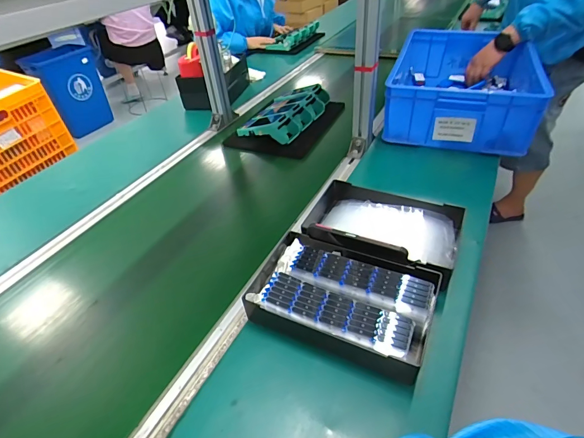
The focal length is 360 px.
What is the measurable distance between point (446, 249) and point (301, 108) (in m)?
0.589

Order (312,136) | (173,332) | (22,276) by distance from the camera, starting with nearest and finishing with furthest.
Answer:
(173,332), (22,276), (312,136)

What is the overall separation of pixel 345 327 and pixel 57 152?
1.578m

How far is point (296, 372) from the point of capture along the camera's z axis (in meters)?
0.491

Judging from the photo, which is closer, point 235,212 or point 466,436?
point 466,436

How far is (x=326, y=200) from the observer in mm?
725

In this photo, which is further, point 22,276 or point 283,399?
point 22,276

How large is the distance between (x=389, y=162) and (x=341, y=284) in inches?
18.54

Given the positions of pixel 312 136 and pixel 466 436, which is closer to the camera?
pixel 466 436

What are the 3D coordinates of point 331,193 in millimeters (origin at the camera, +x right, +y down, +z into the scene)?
(82, -52, 737)

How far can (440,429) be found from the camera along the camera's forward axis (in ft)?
1.386

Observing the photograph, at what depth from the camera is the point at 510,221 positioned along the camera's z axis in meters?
1.741

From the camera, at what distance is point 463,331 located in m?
0.518

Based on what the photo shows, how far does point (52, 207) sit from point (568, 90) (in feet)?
5.338

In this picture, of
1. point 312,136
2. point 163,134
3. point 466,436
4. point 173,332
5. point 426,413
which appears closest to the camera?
point 466,436

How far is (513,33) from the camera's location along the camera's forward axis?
987 mm

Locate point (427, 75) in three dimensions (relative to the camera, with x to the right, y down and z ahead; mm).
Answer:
(449, -475, 1184)

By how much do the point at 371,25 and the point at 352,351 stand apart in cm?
62.7

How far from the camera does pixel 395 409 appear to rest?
0.446 m

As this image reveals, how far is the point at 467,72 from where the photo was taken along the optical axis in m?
1.110

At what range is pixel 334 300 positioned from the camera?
50.4 centimetres

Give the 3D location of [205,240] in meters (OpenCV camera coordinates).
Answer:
(-0.180, 0.045, 0.749)

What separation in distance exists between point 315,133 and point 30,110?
1.175m
